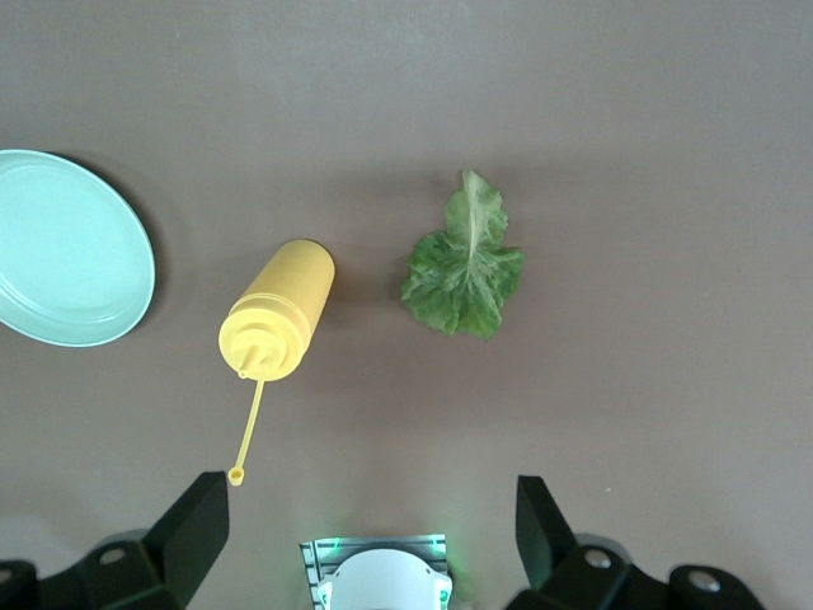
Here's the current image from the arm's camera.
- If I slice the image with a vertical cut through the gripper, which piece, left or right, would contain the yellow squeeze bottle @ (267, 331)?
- left
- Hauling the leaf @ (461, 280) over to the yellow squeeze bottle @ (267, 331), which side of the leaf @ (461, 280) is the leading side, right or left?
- left
